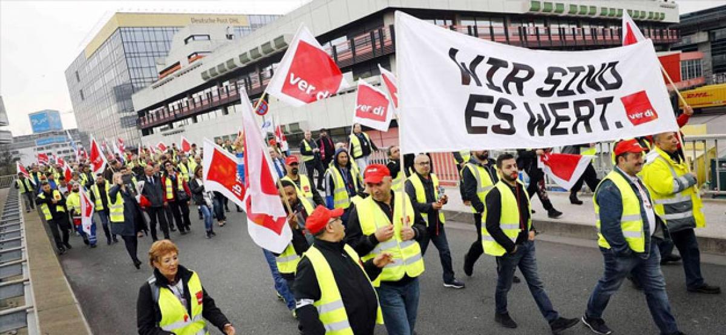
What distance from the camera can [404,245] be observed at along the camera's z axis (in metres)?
3.41

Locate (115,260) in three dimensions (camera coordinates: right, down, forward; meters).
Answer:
(-5.16, 1.95, 8.80)

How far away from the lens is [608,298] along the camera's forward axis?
3.64 meters

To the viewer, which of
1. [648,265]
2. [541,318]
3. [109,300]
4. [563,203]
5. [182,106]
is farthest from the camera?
[182,106]

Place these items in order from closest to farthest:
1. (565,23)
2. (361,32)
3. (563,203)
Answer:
(563,203), (361,32), (565,23)

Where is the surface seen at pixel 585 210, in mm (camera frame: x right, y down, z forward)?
(3837, 739, 7250)

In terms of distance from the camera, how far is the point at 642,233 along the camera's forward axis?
3.40m

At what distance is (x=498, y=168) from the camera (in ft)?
13.7

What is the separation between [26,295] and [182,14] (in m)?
85.0

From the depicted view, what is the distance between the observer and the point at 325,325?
8.59 ft

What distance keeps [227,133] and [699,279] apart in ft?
113

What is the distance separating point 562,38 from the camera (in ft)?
108

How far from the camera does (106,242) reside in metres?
10.8

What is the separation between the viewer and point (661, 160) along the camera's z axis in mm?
4152

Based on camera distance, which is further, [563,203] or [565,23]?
[565,23]

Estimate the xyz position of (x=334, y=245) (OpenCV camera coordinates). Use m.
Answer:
(-0.18, 0.50, 2.71)

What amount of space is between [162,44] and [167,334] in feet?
270

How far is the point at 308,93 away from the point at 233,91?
30.8 meters

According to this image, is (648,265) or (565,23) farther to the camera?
(565,23)

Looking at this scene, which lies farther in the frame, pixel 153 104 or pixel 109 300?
pixel 153 104

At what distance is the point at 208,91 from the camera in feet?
127

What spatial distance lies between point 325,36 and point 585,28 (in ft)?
81.5

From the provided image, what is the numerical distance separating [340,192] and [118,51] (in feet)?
260
